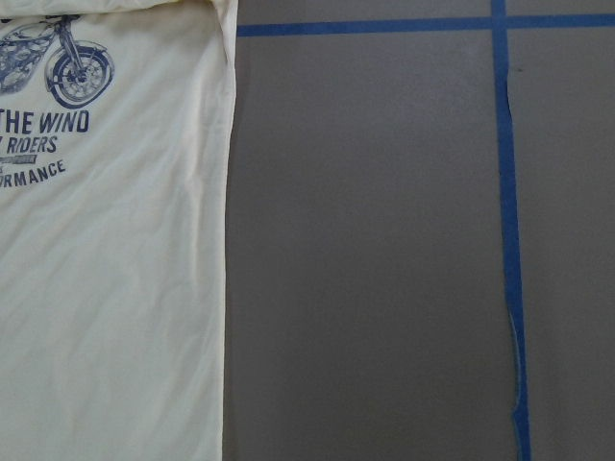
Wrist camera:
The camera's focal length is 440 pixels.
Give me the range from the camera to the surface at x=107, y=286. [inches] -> 11.4
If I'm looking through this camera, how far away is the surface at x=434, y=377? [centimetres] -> 25.9
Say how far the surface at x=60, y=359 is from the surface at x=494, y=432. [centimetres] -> 26.5
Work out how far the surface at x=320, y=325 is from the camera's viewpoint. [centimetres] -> 27.3
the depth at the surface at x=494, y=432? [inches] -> 9.8
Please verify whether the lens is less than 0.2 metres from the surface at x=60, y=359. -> No
